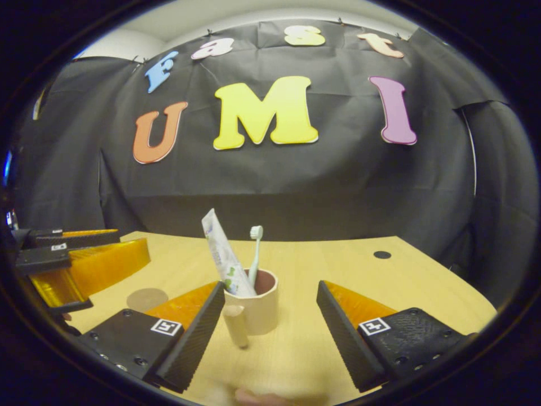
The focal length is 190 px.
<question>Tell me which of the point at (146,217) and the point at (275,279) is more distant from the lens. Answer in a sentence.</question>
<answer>Between the point at (146,217) and the point at (275,279), the more distant from the lens is the point at (146,217).</answer>
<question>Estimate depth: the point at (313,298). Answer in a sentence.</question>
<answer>Looking through the camera, the point at (313,298) is about 273 mm away.</answer>
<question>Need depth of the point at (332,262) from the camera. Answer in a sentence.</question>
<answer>Seen from the camera, the point at (332,262) lies at a depth of 404 mm.</answer>
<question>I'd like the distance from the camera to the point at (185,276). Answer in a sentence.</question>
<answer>The point at (185,276) appears at a camera distance of 340 mm.</answer>
